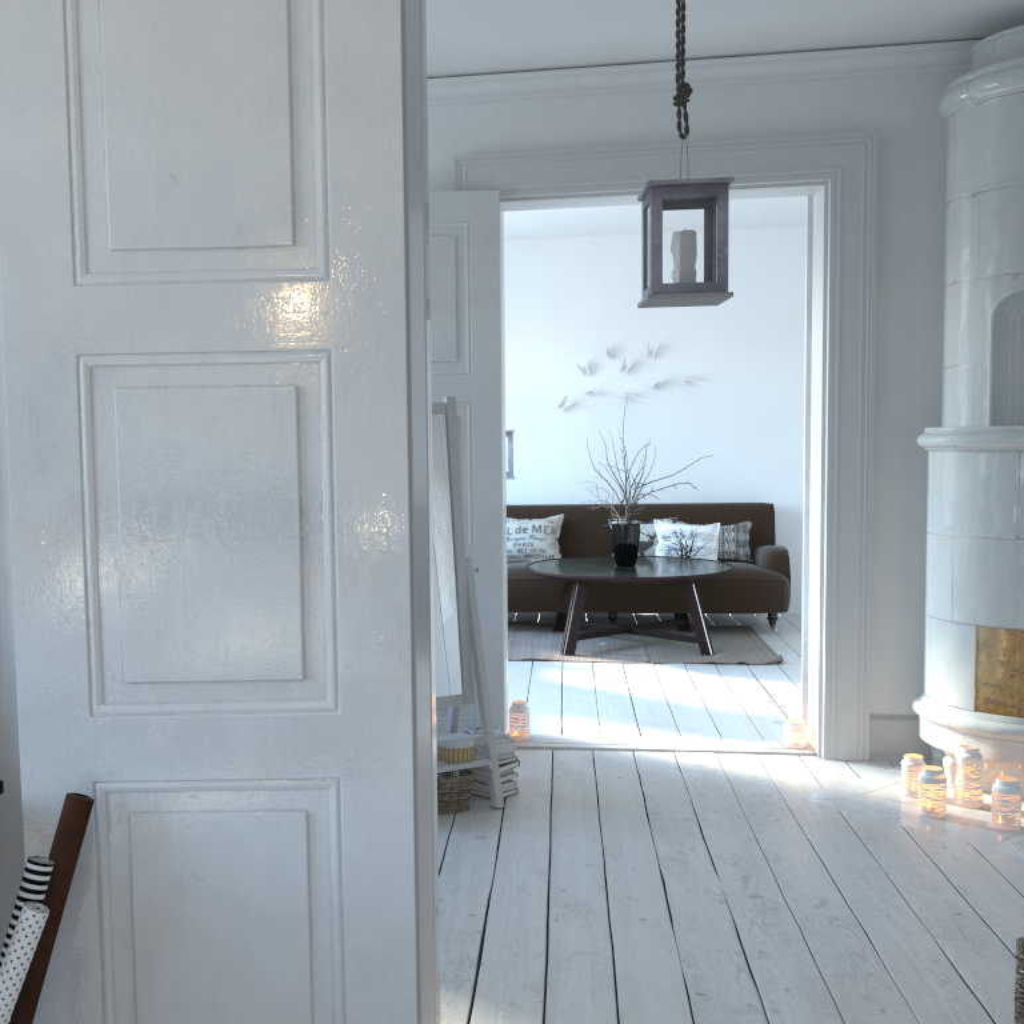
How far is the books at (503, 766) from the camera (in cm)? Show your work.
Opposite edges: (475, 772), (520, 761)
Actual size ~ 17.2 cm
Size in the image = sqrt((520 - 475)**2 + (772 - 761)**2) = 46 px
Focal length ~ 1180 px
Distance = focal length * actual size / size in the image = 1180 * 17.2 / 46 = 441.2 cm
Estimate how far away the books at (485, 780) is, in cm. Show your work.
Opposite edges: (474, 780), (518, 777)
Actual size ~ 16.9 cm
Size in the image = sqrt((518 - 474)**2 + (780 - 777)**2) = 44 px
Distance = focal length * actual size / size in the image = 1180 * 16.9 / 44 = 453.2 cm
